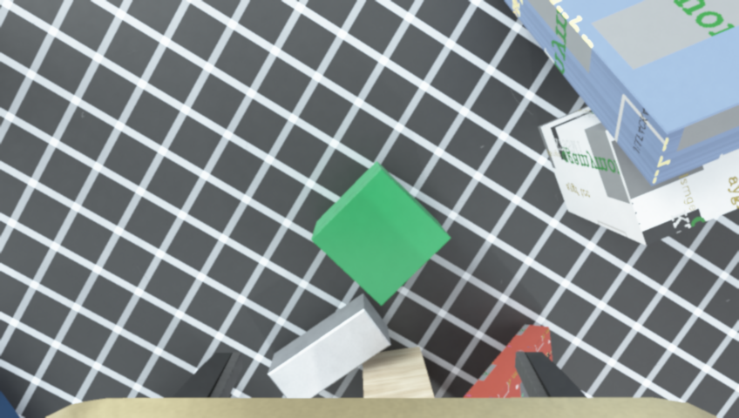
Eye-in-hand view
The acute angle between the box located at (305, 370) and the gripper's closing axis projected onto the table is 34 degrees.
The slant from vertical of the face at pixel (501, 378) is 0 degrees.
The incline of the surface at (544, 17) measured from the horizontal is 90 degrees.
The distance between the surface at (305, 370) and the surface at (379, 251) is 78 mm.
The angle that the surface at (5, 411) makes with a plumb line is 0 degrees.
